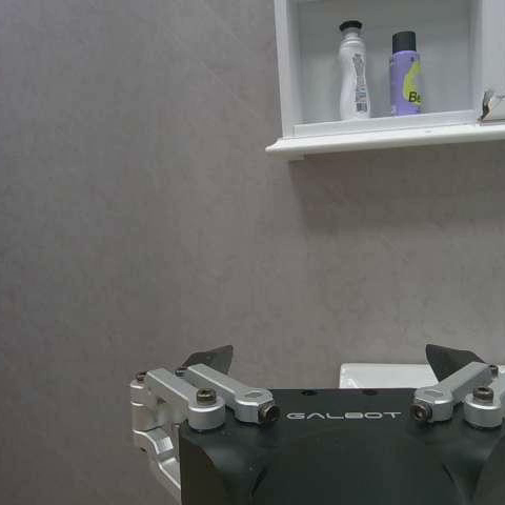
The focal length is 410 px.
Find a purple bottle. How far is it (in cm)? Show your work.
Position in the image: (404, 62)
Edge pixels: (406, 32), (406, 114)
Size in the image = 114 - 32 = 82 px
Actual size ≈ 11.6 cm
Depth = focal length × actual size / size in the image = 410 × 11.6 / 82 = 58.0 cm
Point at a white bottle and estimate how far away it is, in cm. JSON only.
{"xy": [355, 99], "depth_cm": 59.8}
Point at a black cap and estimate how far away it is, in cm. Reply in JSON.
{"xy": [404, 39], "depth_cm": 57.9}
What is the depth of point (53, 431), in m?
0.90
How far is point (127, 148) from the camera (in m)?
0.75
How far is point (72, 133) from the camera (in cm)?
77.0
